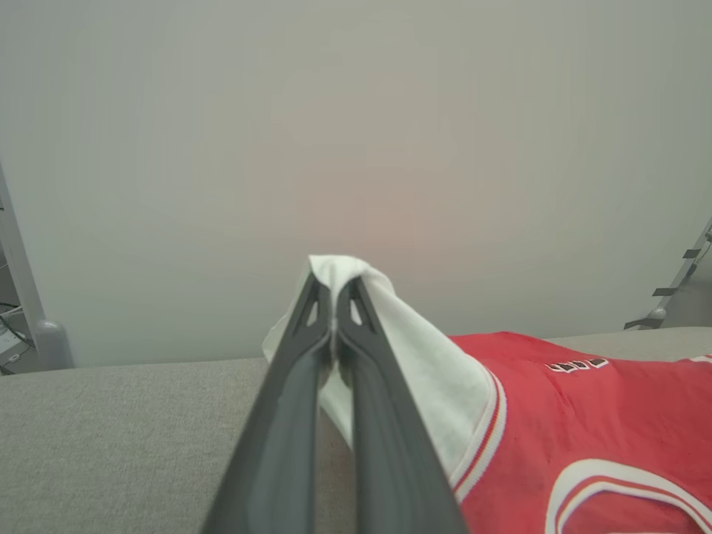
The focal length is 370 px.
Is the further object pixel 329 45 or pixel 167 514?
pixel 329 45

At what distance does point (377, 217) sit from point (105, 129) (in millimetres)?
376

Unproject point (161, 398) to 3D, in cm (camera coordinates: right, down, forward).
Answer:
(-16.5, 11.2, 29.3)

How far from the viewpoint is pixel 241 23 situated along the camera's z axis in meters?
0.377

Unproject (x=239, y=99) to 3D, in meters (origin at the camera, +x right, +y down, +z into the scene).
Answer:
(-0.141, -0.203, 0.416)

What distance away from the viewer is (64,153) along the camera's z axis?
1.297 ft

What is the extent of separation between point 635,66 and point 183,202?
2.175ft

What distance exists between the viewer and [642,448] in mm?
249

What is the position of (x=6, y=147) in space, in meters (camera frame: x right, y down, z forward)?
(-0.419, -0.144, 0.376)

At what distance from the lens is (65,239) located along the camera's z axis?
0.448 meters

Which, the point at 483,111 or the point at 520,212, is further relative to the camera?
the point at 520,212

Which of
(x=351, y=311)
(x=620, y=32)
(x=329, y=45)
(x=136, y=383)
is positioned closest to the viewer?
(x=351, y=311)

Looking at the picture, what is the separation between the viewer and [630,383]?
29.1 centimetres

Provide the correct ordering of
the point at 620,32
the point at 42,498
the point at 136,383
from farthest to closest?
the point at 620,32 > the point at 136,383 > the point at 42,498

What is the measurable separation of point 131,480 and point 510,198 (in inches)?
23.26

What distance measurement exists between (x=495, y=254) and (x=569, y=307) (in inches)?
9.61

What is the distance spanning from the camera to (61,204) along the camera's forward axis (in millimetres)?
424

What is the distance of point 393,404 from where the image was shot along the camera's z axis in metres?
0.068

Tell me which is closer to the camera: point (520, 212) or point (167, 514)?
point (167, 514)

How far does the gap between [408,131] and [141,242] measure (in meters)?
0.400

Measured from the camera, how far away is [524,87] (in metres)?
0.502

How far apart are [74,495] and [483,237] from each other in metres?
0.594

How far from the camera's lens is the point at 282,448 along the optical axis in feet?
0.190
